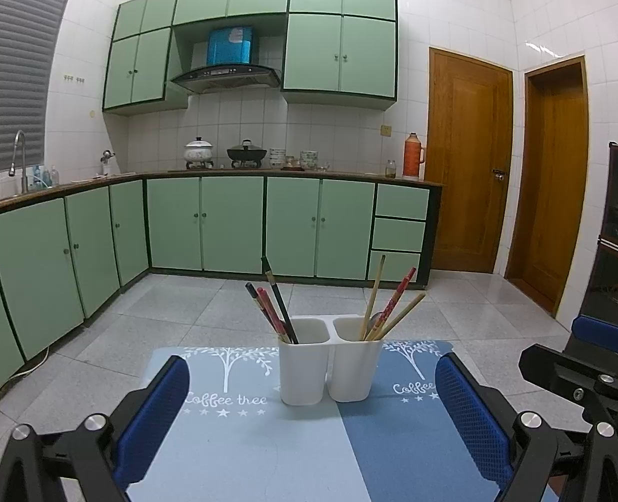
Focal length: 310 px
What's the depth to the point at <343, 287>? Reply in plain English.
Roughly 2.18 metres.
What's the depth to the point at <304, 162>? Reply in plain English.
Roughly 2.07 metres from the viewpoint.
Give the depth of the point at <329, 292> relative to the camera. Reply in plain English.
Depth: 2.09 metres.
